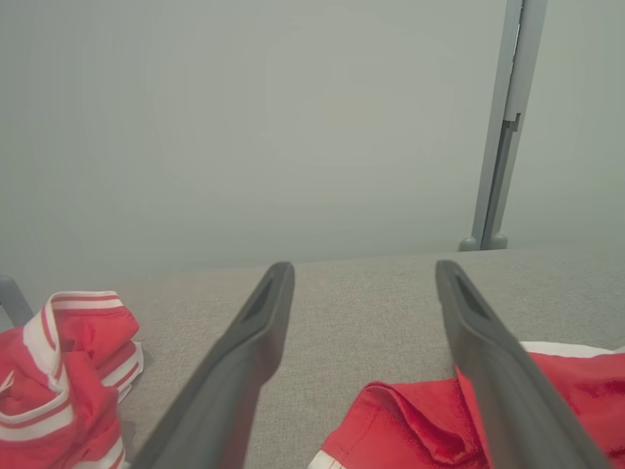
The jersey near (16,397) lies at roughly 0.237 m from the camera.
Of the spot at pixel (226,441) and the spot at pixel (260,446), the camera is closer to the spot at pixel (226,441).
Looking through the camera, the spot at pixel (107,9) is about 0.574 m away.
